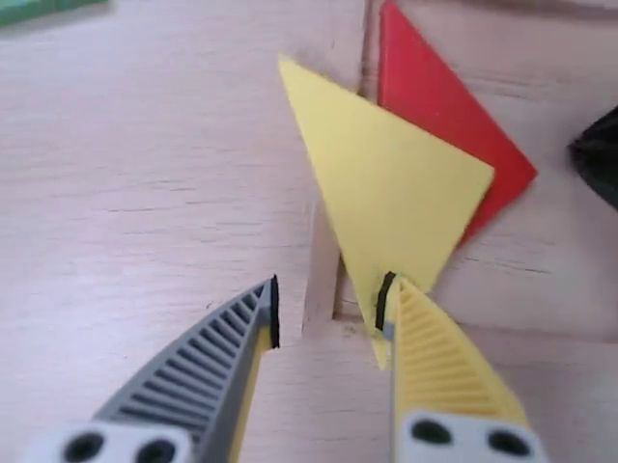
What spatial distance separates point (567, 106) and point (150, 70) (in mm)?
132

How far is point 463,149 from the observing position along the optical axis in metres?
0.14

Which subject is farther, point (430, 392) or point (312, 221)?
point (312, 221)

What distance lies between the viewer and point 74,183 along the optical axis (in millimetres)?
140

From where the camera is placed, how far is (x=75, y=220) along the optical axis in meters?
0.14

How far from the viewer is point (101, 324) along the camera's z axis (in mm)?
147

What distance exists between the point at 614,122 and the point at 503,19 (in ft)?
0.15

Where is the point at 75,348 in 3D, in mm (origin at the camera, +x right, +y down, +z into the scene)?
(-75, 41, 148)

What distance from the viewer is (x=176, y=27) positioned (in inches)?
5.28

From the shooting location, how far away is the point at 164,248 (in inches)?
5.66

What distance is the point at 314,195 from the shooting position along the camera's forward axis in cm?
14.1

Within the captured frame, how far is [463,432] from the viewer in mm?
72

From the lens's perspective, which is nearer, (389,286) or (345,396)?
(389,286)

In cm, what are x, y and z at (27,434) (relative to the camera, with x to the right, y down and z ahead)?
(-9.4, 7.3, 15.2)

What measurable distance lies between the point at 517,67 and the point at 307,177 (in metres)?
0.07

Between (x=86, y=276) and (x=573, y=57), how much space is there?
17.1 centimetres

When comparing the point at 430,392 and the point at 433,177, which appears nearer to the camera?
the point at 430,392

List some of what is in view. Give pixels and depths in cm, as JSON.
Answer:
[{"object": "wooden tray", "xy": [322, 275], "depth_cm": 14.6}, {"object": "yellow triangle", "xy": [391, 198], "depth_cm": 13.7}, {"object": "red triangle", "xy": [448, 125], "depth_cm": 13.8}]
